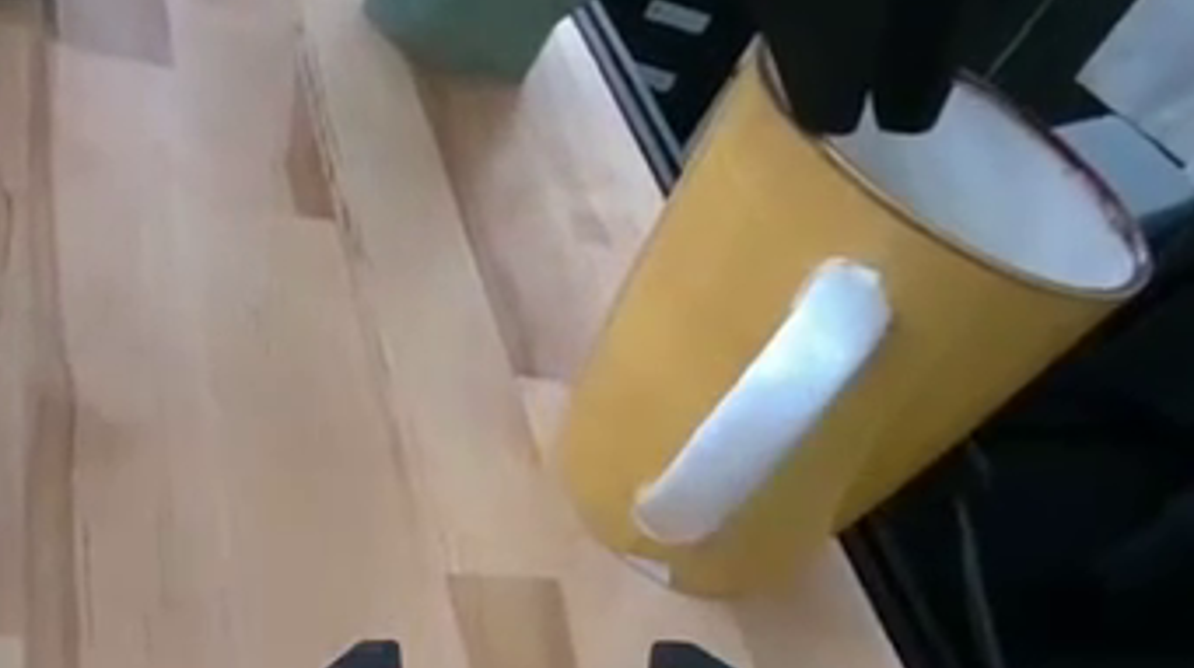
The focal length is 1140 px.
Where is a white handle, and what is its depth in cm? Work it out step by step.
Location: (800, 372)
Edges: (665, 540), (875, 273)
Apparent size = sqrt((875 - 665)^2 + (540 - 273)^2) = 340 px
Real size ≈ 6.8 cm
Distance = focal length * real size / apparent size = 1140 * 6.8 / 340 = 22.8 cm
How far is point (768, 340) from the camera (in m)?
0.230
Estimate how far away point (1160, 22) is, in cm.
208.6
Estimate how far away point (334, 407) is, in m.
0.287
